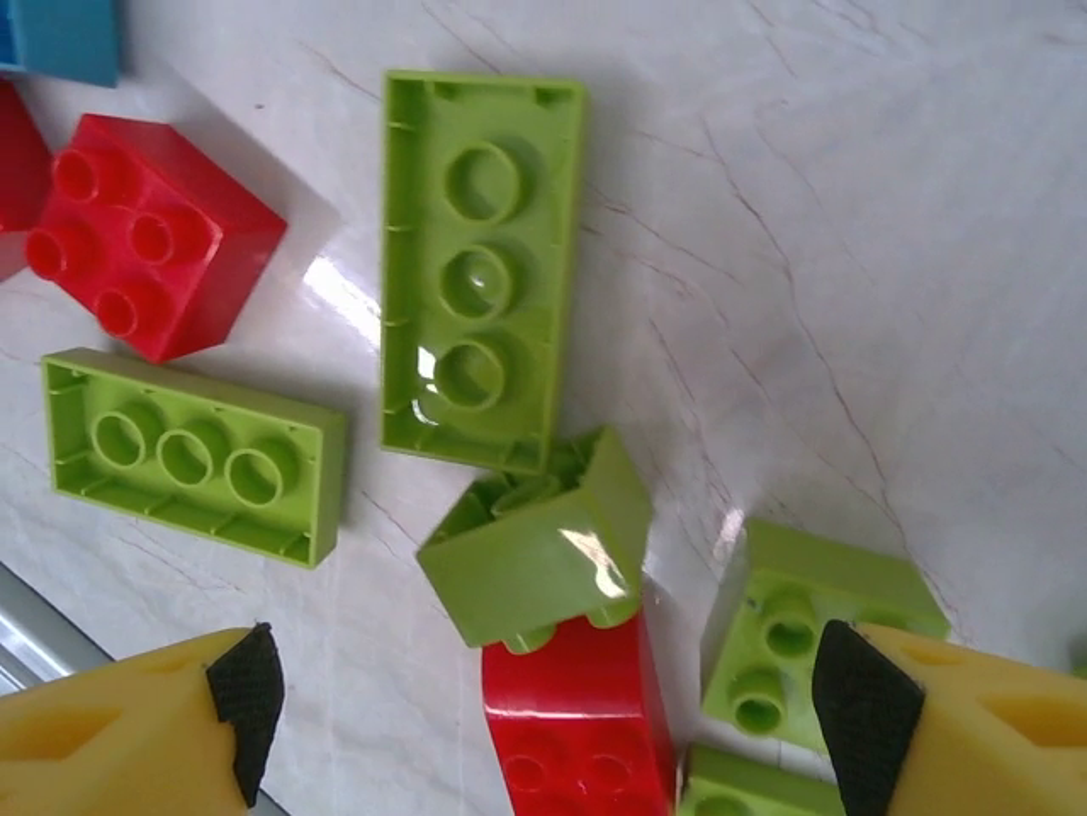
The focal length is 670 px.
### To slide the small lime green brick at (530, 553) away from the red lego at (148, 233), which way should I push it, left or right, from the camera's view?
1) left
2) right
2

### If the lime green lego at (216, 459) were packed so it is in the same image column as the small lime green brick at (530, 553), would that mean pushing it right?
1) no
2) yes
2

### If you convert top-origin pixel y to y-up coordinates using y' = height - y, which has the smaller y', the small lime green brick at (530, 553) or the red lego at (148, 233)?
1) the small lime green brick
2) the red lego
1

